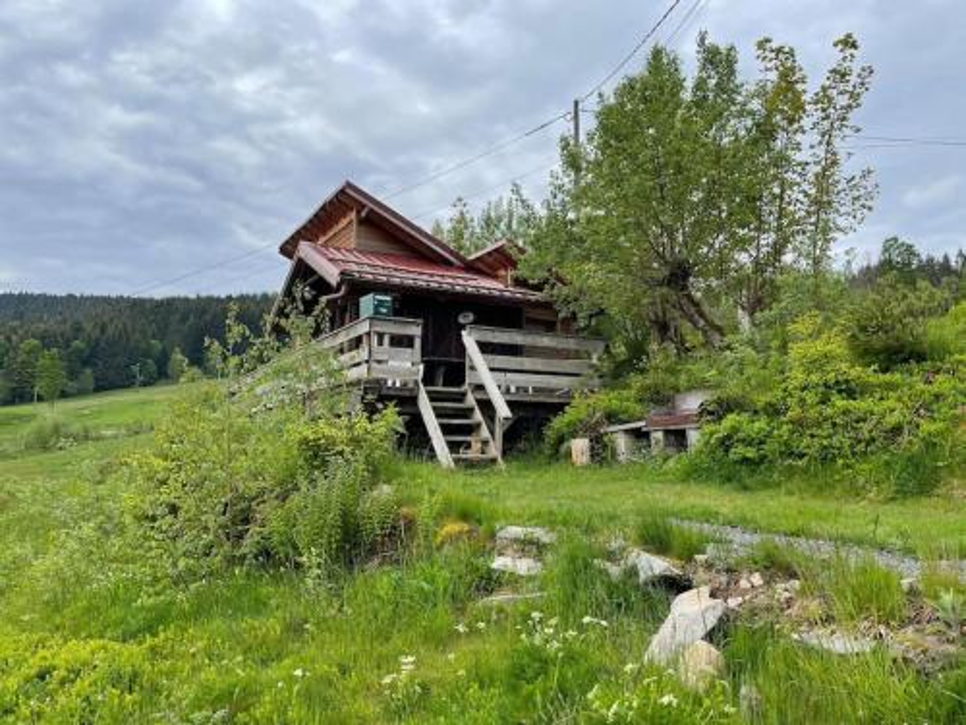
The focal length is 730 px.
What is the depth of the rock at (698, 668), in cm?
346.7
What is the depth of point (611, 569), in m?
4.859
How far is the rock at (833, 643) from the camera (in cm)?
341.4
